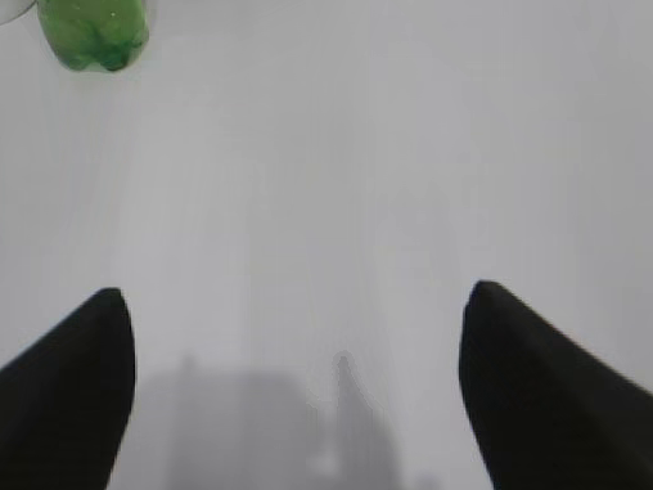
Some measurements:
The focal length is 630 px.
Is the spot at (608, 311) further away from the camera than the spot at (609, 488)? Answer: yep
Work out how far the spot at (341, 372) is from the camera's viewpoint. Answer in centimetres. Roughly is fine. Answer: about 24 cm
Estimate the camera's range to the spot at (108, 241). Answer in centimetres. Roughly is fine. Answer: about 27 cm
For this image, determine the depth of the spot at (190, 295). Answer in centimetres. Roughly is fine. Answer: about 26 cm
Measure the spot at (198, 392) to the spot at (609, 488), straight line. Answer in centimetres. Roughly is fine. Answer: about 19 cm
